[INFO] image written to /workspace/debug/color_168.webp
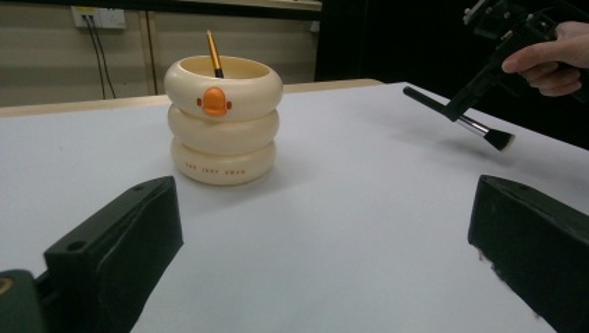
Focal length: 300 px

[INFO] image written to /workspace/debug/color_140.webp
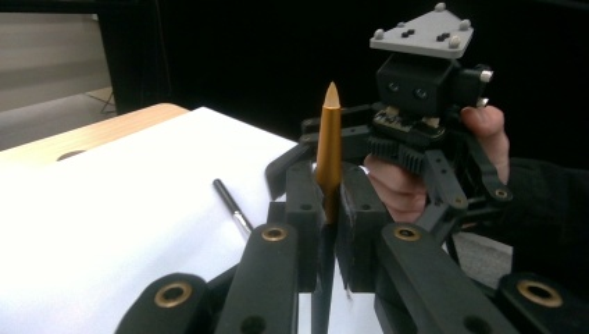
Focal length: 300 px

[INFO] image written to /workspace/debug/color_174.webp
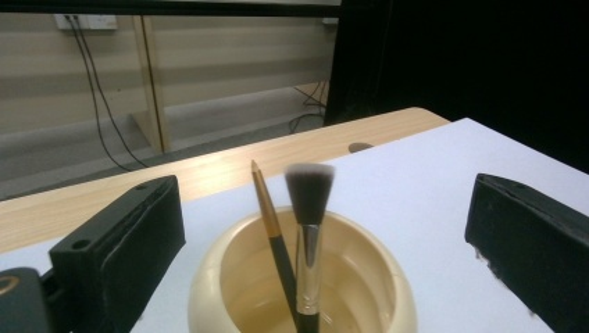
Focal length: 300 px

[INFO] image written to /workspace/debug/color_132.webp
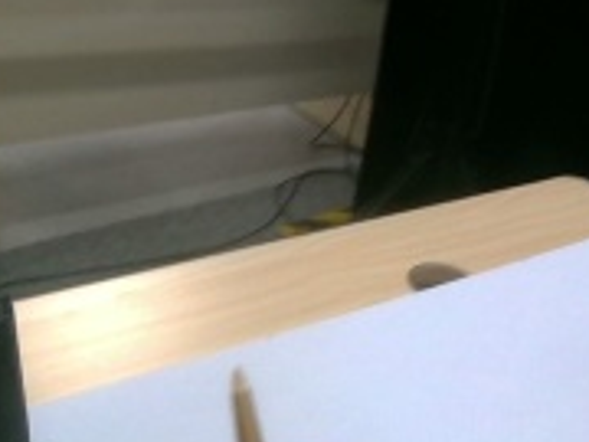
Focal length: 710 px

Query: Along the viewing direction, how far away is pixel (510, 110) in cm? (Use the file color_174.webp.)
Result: 97.8 cm
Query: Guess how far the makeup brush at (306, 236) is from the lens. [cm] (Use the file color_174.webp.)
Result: 15.0 cm
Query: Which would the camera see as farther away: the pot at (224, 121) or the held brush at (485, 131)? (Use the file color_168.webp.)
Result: the held brush
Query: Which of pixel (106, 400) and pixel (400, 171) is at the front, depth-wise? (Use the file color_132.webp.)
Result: pixel (106, 400)
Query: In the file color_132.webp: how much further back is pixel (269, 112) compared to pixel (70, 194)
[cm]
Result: 31.5 cm
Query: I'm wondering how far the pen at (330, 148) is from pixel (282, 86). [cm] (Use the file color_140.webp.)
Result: 109.9 cm
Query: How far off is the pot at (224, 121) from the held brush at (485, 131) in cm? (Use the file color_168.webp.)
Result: 32.8 cm
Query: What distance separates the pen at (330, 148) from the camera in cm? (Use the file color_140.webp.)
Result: 9.0 cm
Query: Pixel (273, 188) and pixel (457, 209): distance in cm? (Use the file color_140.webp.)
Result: 10.9 cm
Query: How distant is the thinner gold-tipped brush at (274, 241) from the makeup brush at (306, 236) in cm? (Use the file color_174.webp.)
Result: 1.7 cm
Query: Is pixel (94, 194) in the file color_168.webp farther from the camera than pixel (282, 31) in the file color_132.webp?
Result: no
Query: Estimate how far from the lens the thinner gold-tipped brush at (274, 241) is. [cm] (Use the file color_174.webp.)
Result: 15.5 cm
